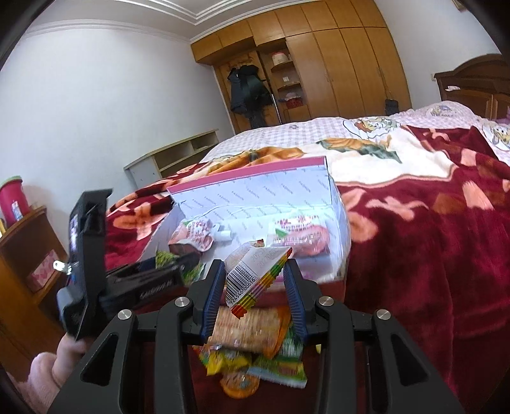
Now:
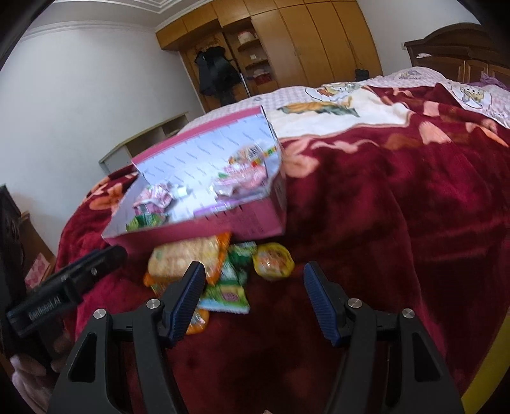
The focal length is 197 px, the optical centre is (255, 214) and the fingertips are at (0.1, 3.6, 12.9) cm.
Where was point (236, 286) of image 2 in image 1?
[296, 363]
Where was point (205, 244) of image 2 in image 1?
[264, 317]
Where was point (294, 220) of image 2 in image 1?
[351, 290]
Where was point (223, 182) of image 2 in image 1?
[283, 243]
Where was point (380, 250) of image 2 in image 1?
[429, 332]
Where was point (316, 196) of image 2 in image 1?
[374, 267]
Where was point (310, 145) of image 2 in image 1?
[365, 201]
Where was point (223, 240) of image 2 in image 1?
[284, 315]
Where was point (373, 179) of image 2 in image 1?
[430, 257]
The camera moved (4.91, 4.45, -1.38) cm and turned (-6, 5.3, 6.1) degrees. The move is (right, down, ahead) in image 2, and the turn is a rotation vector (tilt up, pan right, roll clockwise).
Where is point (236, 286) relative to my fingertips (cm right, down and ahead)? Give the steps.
Match in image 1: (296, 363)
Lens distortion: too large to triangulate
Depth by eye ~ 15.2 cm
Right of the camera ~ -1.5 cm
Down from the camera ~ 5.9 cm
From the fingertips = (right, down, depth) - fingertips = (-1.5, 5.9, 15.2) - (0.1, 3.6, 12.9) = (-1.6, 2.3, 2.3) cm
Is that point where the fingertips would close? no
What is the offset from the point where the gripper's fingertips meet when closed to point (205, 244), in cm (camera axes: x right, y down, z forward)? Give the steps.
Match in image 1: (264, 317)
Lens distortion: too large to triangulate
Depth by eye ~ 17.9 cm
Right of the camera ~ -4.7 cm
Down from the camera ~ 2.8 cm
From the fingertips = (right, down, depth) - fingertips = (-4.7, 2.8, 17.9) - (0.1, 3.6, 12.9) = (-4.8, -0.8, 5.0) cm
Is that point where the fingertips would close? no
